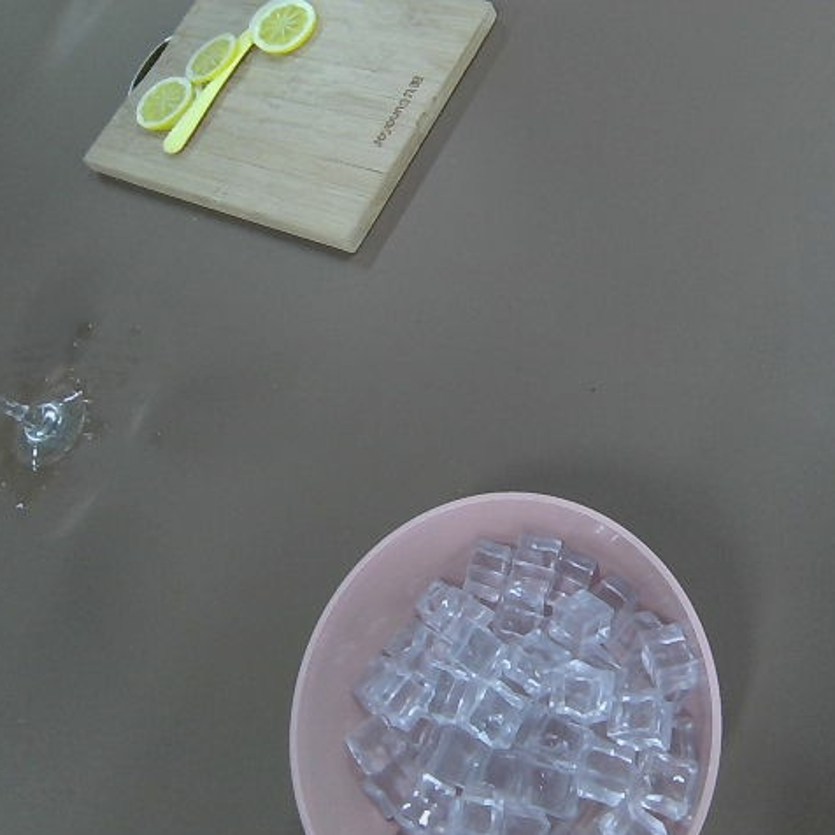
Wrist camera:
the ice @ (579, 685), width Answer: about 2.9 cm
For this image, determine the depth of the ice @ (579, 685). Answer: about 38.0 cm
